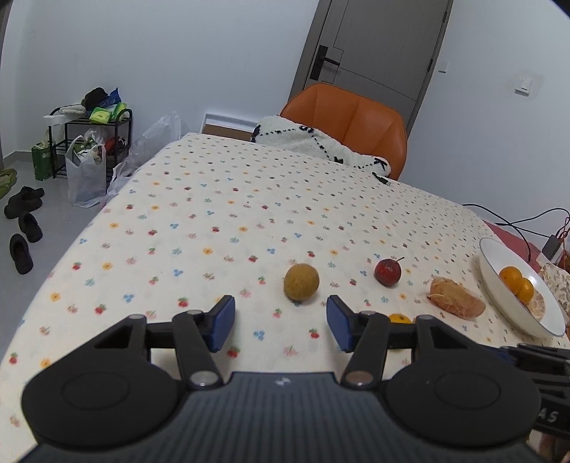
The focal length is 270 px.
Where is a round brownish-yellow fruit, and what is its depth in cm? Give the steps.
Pixel: (301, 279)
Opposite edges: (301, 263), (301, 300)
Size in pixels = 300 - 263 = 37 px
True size ≈ 2.7 cm
Distance = focal length * true size / size in pixels = 270 * 2.7 / 37 = 19.7 cm
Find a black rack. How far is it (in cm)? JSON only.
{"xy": [111, 161], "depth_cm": 140.8}
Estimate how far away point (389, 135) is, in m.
0.852
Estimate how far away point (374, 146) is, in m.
0.889
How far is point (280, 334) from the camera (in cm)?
16.5
